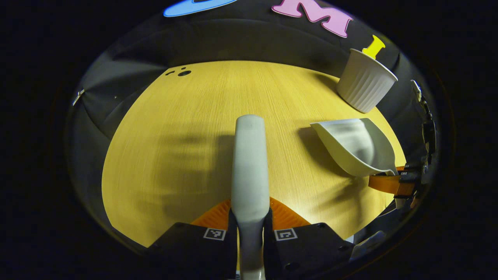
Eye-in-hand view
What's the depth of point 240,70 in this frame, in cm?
39.8

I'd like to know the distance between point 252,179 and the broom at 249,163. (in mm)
18

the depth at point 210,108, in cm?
26.9

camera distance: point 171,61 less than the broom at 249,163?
No.

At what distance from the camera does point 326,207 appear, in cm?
16.0

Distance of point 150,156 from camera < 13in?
Yes.

